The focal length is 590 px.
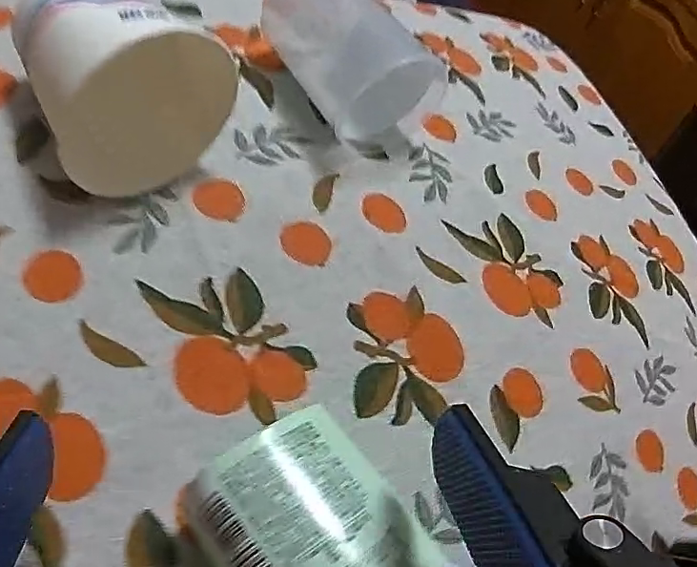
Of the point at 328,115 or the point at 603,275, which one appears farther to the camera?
the point at 603,275

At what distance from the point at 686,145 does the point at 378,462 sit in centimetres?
134.0

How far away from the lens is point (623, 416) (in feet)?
0.80

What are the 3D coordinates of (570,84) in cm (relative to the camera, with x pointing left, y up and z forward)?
(-17.2, 14.5, 40.1)

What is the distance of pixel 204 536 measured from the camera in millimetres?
131

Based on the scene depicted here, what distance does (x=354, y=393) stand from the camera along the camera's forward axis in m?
0.20

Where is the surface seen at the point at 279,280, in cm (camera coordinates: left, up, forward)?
(2.5, 0.1, 21.6)

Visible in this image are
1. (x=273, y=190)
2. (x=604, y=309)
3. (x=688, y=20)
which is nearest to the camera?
(x=273, y=190)

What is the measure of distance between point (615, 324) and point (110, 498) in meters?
0.24

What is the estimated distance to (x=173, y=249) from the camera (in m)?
0.21

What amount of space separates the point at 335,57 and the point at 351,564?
20.1cm

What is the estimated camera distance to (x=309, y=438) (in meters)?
0.14

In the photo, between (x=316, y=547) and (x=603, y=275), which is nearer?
(x=316, y=547)

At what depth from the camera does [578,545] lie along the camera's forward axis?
0.08 meters

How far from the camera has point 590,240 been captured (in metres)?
0.30

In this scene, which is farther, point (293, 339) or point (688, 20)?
point (688, 20)

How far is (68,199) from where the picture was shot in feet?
0.66

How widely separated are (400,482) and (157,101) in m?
0.15

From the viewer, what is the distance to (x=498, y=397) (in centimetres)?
22.4

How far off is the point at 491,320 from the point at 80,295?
0.16m

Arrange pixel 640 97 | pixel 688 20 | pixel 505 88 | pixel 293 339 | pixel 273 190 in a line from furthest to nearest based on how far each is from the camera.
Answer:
pixel 640 97 → pixel 688 20 → pixel 505 88 → pixel 273 190 → pixel 293 339

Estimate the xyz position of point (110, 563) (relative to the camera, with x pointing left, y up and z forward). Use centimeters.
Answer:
(6.4, -8.1, 14.3)

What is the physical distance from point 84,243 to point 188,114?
60 millimetres
